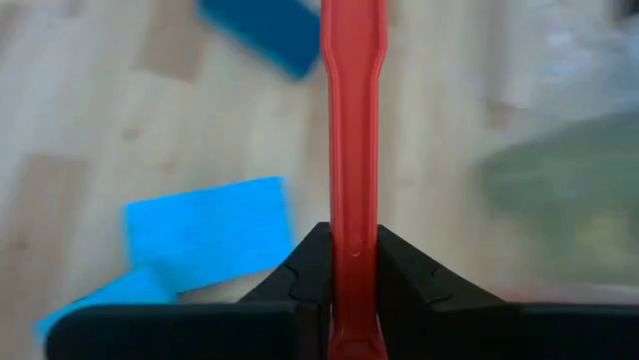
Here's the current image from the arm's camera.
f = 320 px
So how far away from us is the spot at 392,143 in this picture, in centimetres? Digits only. 27.7
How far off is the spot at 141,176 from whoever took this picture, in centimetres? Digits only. 21.8
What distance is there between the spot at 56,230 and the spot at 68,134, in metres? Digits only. 0.062
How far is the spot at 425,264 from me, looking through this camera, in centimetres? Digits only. 7.6
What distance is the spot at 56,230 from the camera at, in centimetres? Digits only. 19.9
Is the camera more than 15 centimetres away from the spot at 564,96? Yes.
